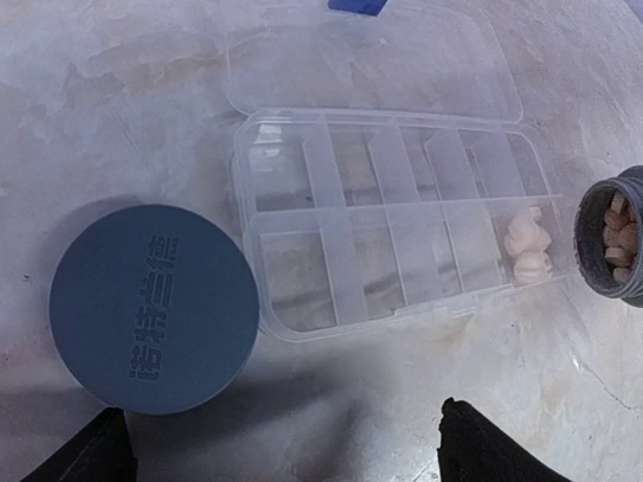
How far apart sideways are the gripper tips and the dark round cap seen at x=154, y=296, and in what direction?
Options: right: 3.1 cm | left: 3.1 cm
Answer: left: 3.1 cm
